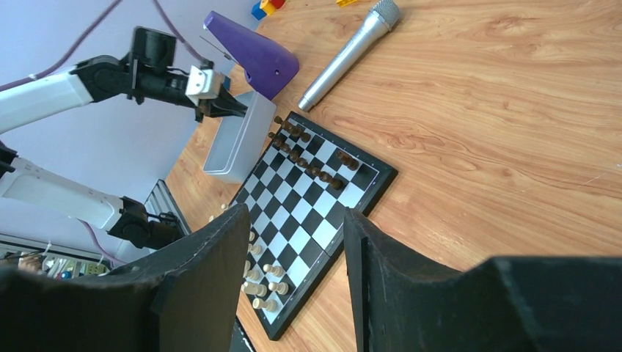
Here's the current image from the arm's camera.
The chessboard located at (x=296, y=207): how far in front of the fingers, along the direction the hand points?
Roughly 19.3 centimetres ahead of the tips.
